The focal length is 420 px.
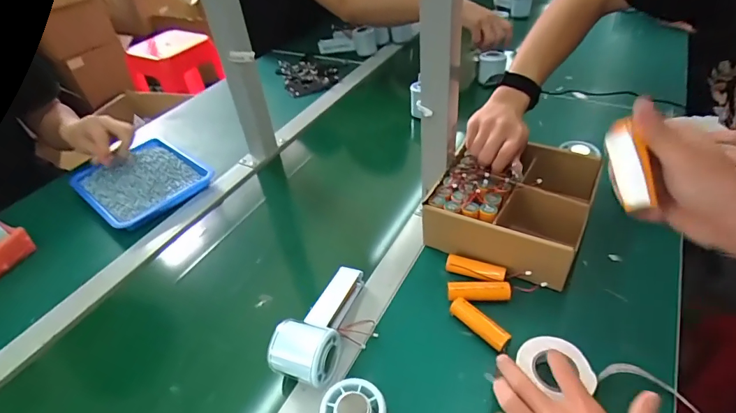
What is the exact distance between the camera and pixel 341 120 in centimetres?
137.7

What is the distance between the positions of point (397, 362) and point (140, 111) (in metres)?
1.78

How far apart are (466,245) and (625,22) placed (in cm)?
86.9

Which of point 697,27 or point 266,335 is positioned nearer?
point 697,27

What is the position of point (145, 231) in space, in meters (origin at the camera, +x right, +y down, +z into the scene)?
(-0.359, 0.041, 0.684)

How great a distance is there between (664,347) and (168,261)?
1.02 metres

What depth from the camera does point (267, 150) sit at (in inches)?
30.58

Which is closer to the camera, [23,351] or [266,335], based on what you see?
[23,351]

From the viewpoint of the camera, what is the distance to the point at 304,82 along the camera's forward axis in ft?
3.19

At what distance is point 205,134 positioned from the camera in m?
0.86

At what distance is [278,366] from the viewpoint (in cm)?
43.5

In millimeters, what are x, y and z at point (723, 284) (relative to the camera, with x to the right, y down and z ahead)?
(463, 102, 551)

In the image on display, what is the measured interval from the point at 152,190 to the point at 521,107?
0.60 meters

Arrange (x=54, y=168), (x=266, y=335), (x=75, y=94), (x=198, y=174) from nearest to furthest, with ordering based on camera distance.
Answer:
(x=198, y=174) → (x=54, y=168) → (x=266, y=335) → (x=75, y=94)

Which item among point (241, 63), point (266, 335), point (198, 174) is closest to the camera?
point (241, 63)

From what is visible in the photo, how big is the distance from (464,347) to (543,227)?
198 mm

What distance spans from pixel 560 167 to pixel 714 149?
0.994ft

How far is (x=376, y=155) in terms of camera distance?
4.949 ft

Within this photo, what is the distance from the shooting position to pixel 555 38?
2.291 feet

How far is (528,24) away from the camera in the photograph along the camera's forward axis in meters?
1.31

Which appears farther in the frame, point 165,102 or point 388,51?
point 165,102

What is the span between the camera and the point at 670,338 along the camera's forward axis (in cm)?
46.5

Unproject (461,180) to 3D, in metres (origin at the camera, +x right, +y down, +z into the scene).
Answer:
(0.123, -0.035, 0.560)
